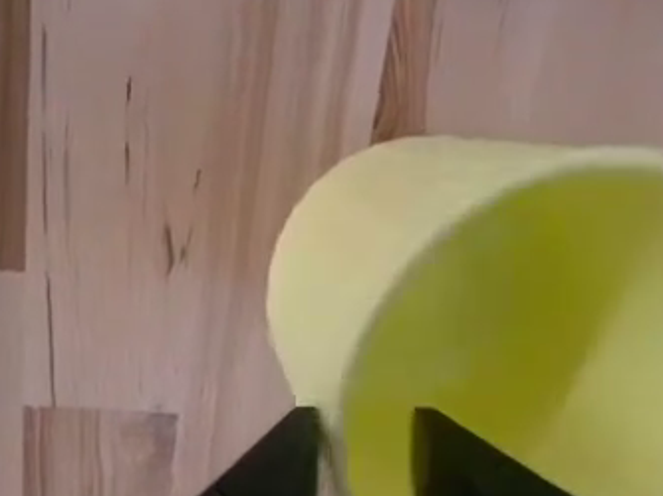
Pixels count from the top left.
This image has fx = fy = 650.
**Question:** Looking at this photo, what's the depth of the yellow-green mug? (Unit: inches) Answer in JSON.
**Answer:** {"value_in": 6.4}

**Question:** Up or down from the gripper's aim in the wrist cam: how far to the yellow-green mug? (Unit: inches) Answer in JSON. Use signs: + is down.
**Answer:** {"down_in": -0.3}

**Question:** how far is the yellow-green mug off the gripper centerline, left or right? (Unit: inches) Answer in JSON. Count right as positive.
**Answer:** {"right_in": 2.0}

